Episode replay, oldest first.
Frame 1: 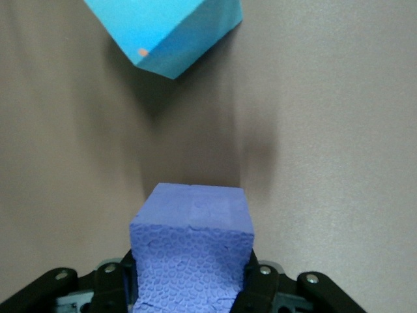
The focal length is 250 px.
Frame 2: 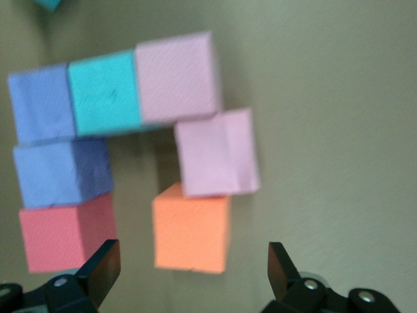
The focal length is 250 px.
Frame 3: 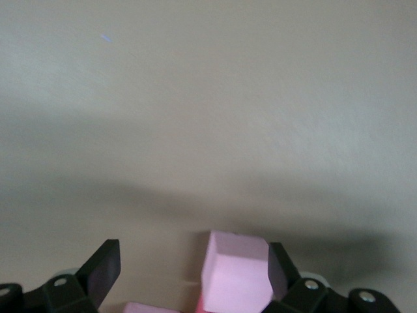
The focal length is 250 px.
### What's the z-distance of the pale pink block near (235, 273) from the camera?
231 mm

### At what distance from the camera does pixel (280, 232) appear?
294 mm

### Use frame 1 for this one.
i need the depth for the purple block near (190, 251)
118 mm

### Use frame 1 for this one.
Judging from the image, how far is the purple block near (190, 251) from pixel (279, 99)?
107 mm

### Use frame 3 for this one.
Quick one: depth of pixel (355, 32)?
272 mm

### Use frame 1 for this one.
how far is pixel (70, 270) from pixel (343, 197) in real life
163 mm

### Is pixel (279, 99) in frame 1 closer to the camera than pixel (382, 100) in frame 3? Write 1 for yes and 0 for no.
1

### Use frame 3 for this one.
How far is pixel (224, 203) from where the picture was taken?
286 mm

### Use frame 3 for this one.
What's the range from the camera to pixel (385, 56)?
277 mm

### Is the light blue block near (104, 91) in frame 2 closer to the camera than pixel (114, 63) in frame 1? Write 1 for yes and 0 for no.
0

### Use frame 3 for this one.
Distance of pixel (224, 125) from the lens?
275 mm

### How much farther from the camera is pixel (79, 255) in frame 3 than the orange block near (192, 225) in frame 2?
85 mm

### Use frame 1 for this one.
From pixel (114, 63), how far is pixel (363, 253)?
217 mm

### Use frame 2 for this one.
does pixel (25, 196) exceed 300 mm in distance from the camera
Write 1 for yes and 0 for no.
0

